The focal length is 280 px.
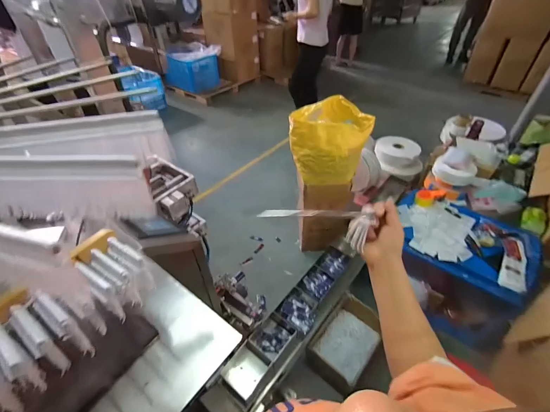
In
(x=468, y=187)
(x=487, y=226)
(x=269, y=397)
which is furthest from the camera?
(x=468, y=187)

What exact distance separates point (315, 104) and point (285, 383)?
1424mm

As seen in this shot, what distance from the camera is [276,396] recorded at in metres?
1.137

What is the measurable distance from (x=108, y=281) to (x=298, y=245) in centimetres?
150.5

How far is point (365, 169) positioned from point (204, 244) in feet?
4.669

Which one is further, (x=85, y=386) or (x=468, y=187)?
(x=468, y=187)

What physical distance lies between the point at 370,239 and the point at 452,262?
104.6cm

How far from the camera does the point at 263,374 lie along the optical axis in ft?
3.310

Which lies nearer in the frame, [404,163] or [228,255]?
[228,255]

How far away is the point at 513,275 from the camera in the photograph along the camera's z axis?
1.191 m

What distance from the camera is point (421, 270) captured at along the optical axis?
4.702 ft

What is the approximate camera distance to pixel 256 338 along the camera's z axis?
1130 millimetres

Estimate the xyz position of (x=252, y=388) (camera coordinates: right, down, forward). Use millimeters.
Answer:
(-78, 641, 977)

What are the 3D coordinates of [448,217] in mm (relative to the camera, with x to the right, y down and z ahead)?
(915, 59, 1472)

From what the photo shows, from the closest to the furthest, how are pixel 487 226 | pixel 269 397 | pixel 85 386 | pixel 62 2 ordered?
pixel 85 386, pixel 62 2, pixel 269 397, pixel 487 226

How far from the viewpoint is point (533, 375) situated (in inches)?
40.11

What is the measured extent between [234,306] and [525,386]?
1.149 metres

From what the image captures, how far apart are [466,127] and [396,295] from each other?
6.322ft

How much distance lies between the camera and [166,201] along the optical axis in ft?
3.149

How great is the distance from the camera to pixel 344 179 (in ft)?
4.839

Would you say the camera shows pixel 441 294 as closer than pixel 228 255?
Yes

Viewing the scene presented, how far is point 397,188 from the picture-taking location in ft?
5.522

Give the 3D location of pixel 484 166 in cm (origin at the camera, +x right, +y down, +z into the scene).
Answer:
(123.1, -23.3, 164.1)
